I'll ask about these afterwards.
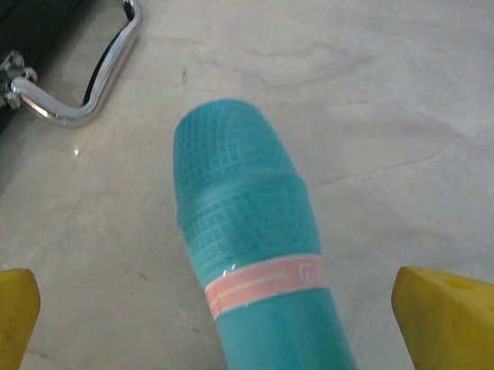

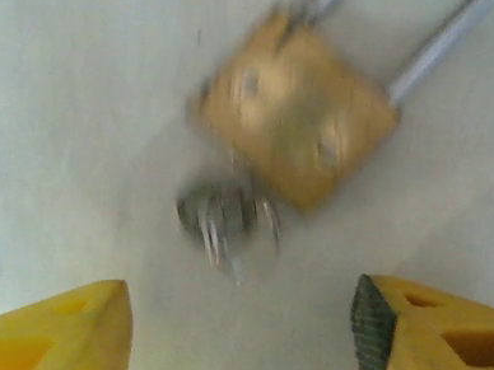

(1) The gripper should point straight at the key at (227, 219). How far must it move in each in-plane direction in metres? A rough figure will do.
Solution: left 0.00 / up 0.01
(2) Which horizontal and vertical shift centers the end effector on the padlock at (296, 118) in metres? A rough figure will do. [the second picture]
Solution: right 0.01 / up 0.03
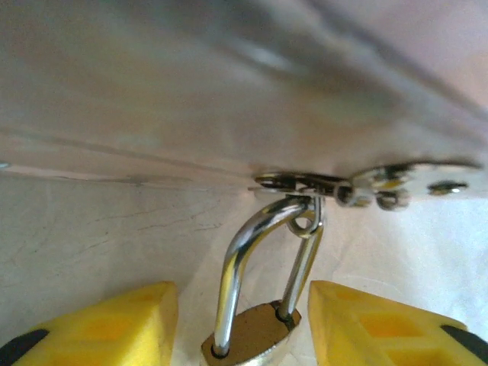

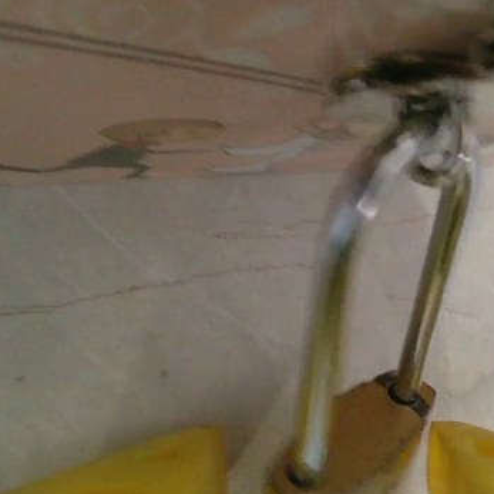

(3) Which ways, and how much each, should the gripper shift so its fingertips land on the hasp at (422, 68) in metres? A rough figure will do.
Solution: right 0.01 / up 0.06 / back 0.01
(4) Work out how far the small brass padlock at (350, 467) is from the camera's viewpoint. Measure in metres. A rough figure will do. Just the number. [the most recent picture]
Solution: 0.08
